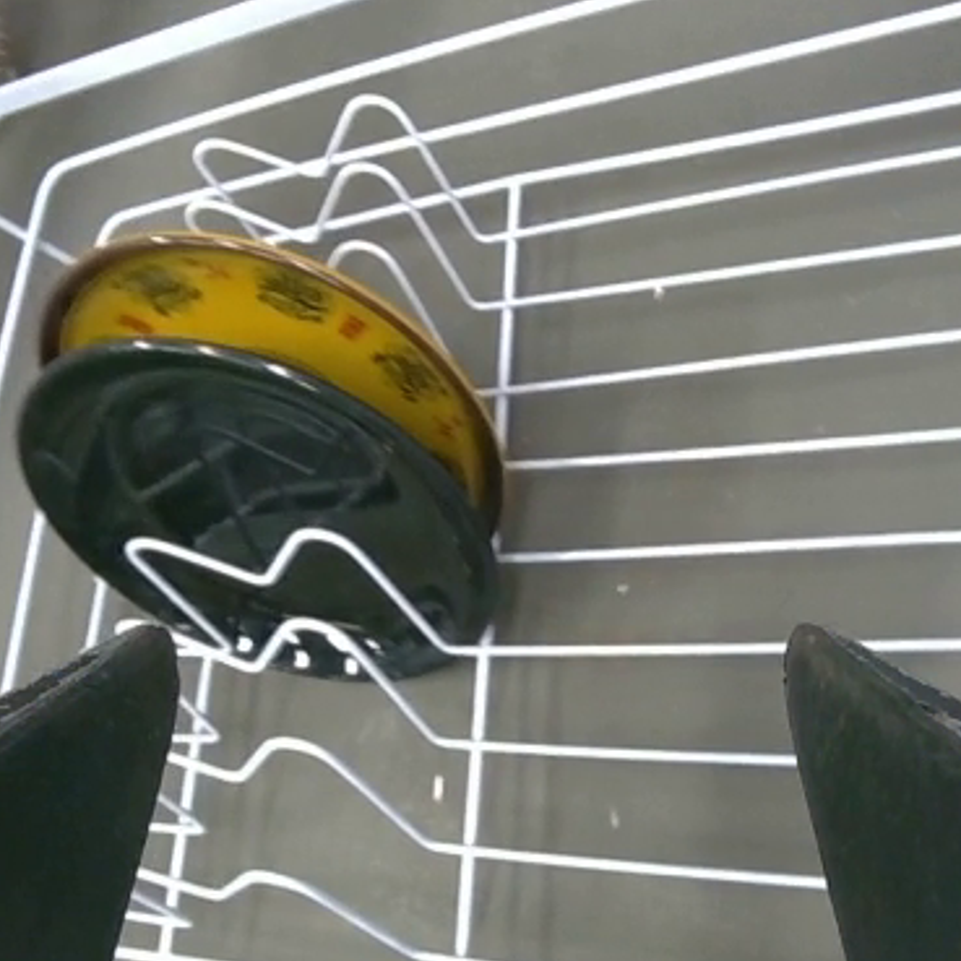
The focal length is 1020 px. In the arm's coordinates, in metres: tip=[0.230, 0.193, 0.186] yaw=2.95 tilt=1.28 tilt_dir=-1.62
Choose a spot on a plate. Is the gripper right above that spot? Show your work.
Plate: at (240, 292)
Going straight down, the gripper lands at: (741, 779)
Gap right in the picture: about -0.106 m
Gap up in the picture: about 0.127 m
Picture right, in the arm's axes = (cos(yaw), sin(yaw)) = (cos(2.95), sin(2.95)) = (-0.982, 0.190)
Picture up, in the arm's axes = (-sin(yaw), cos(yaw)) = (-0.190, -0.982)
Move = gap right * picture right + gap up * picture up = -0.106 * (-0.982, 0.190) + 0.127 * (-0.190, -0.982) = (0.080, -0.145) m
Target = tip + move = (0.230, 0.193) + (0.080, -0.145) = (0.310, 0.048) m
Length of the move = sqrt(0.080^2 + (-0.145)^2) = 0.166 m
Lined up (within 0.02 m)? 0.166 >= 0.02, so no
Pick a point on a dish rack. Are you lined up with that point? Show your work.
Dish rack: at (837, 303)
Going straight down, the gripper lands at: (741, 779)
Gap right in the picture: about 0.044 m
Gap up in the picture: about 0.145 m
Picture right, in the arm's axes = (cos(yaw), sin(yaw)) = (cos(2.95), sin(2.95)) = (-0.982, 0.190)
Picture up, in the arm's axes = (-sin(yaw), cos(yaw)) = (-0.190, -0.982)
Move = gap right * picture right + gap up * picture up = 0.044 * (-0.982, 0.190) + 0.145 * (-0.190, -0.982) = (-0.071, -0.134) m
Target = tip + move = (0.230, 0.193) + (-0.071, -0.134) = (0.159, 0.059) m
Length of the move = sqrt((-0.071)^2 + (-0.134)^2) = 0.152 m
Lined up (within 0.02 m)? 0.152 >= 0.02, so no
